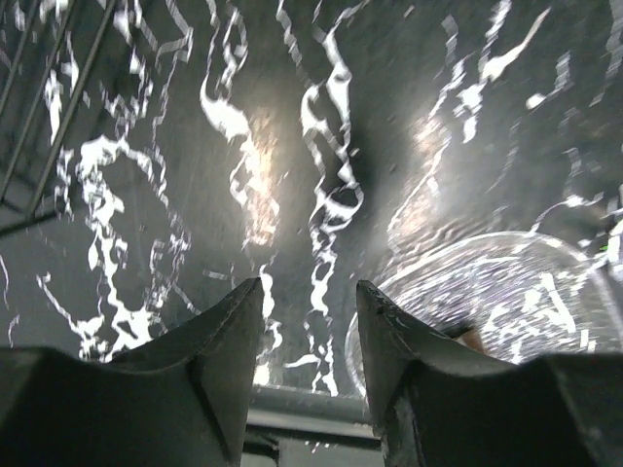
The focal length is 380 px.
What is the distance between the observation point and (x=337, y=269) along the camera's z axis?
227 mm

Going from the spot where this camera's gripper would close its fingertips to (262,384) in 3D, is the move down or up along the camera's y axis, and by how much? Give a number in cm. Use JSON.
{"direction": "down", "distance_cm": 8.3}

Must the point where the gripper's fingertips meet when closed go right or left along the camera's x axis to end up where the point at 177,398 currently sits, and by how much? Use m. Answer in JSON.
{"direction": "left", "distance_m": 0.019}

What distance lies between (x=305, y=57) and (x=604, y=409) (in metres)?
0.193

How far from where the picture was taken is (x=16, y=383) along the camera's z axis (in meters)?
0.032

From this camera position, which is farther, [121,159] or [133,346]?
[133,346]

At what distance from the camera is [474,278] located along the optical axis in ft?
0.722

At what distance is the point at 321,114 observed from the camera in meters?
0.199

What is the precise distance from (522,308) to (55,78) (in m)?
0.296

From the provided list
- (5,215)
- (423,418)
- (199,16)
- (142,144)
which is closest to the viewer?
(423,418)

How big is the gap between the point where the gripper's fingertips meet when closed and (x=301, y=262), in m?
0.079

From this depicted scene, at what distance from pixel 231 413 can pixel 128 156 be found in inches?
6.84

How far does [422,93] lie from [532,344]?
0.164 m

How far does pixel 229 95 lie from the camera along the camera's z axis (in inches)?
7.90

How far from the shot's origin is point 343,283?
0.754 ft

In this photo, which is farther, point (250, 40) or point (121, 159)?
point (121, 159)

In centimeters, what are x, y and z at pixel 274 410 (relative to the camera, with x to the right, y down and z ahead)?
(-2.8, 12.5, 27.3)

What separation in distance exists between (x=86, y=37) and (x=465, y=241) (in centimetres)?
23.3

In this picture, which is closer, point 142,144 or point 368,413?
point 142,144

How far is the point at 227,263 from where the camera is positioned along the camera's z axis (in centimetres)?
23.3

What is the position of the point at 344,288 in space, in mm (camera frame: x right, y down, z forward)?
(19, 31, 231)

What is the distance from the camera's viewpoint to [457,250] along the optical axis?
0.215 m

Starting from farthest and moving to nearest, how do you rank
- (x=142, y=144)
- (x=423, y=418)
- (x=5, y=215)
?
1. (x=5, y=215)
2. (x=142, y=144)
3. (x=423, y=418)

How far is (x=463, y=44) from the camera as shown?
0.181 m

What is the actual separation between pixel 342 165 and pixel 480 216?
8.1cm

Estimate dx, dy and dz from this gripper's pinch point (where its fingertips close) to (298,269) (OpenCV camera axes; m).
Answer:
(-0.007, 0.000, 0.080)

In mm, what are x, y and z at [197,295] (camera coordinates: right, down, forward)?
(-74, 37, 243)
